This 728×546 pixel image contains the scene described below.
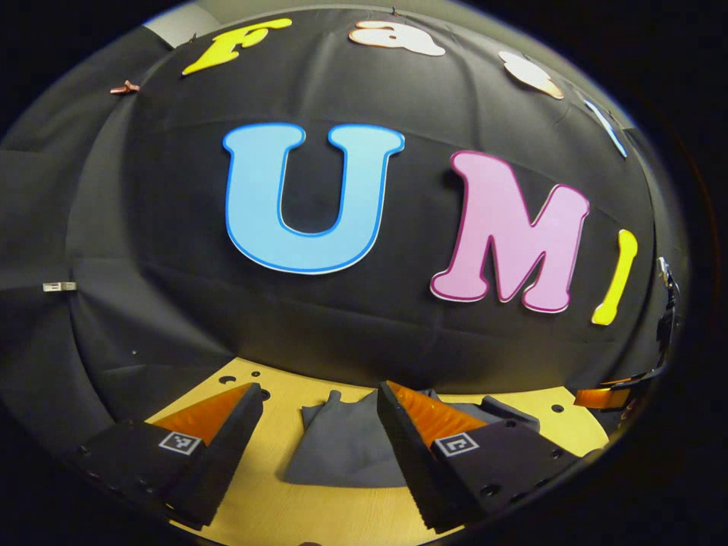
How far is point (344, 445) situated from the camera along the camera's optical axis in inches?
13.98

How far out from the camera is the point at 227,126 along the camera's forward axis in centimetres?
36.4

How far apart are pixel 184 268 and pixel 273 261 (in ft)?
0.811

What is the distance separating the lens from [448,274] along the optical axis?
16.86 inches

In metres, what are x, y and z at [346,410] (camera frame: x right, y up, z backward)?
(-0.027, -0.353, -0.470)

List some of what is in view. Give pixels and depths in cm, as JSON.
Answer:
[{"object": "garment", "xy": [341, 447], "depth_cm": 34.7}]

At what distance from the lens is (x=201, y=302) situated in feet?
1.623

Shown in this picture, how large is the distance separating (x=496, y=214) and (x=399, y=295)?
10.06 inches

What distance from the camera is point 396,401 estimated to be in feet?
0.399

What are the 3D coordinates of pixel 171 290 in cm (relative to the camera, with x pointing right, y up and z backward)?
(-49.0, -4.8, -48.1)

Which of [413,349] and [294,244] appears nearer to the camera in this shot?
[294,244]

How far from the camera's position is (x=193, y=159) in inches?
15.03

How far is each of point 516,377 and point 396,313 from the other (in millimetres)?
433

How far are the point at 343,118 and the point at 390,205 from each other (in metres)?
0.210

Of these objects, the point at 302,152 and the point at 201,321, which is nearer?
the point at 302,152

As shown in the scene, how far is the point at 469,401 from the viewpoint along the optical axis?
0.535 m

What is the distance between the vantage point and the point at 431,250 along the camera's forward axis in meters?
0.424
